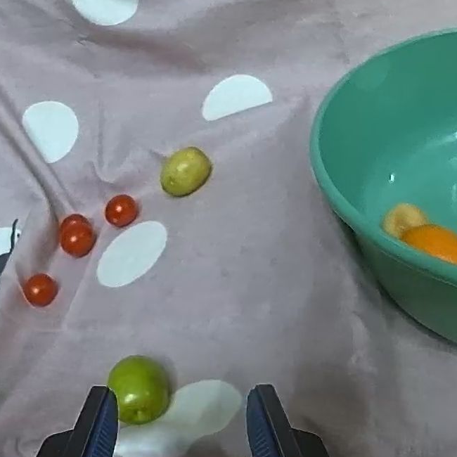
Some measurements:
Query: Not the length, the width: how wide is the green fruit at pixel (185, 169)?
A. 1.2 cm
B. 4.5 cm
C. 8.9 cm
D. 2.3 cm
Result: B
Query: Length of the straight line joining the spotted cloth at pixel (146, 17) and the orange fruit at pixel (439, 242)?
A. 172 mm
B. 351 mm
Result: B
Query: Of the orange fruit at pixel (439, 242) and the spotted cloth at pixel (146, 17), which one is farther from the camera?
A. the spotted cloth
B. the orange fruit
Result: A
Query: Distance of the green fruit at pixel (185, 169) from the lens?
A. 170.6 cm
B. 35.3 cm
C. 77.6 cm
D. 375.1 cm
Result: B
